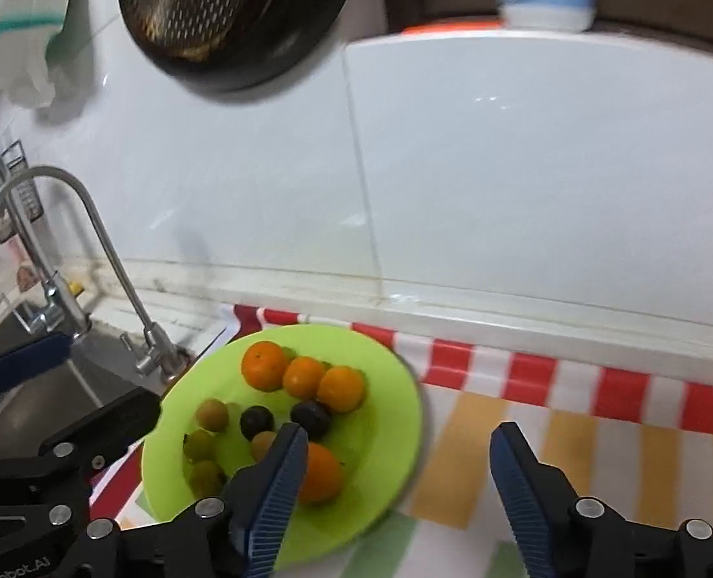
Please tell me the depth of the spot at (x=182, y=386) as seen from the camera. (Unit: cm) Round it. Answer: approximately 32 cm
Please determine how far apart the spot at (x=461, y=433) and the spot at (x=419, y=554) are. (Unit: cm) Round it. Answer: approximately 9 cm
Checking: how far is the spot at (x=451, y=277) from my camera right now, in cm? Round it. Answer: approximately 29 cm
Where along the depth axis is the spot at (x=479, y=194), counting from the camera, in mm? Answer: approximately 247 mm
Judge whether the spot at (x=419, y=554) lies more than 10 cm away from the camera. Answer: yes
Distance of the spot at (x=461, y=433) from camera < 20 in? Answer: yes
